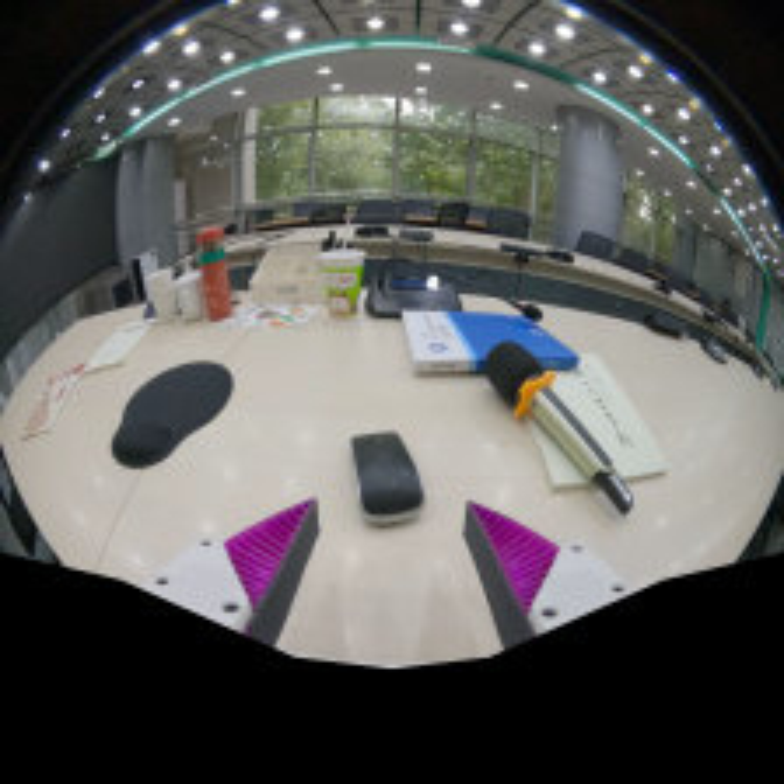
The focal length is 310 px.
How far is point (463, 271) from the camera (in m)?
2.174
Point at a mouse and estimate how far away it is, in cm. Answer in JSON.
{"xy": [390, 488], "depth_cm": 25.6}
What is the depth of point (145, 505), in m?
0.230
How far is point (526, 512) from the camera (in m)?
0.263
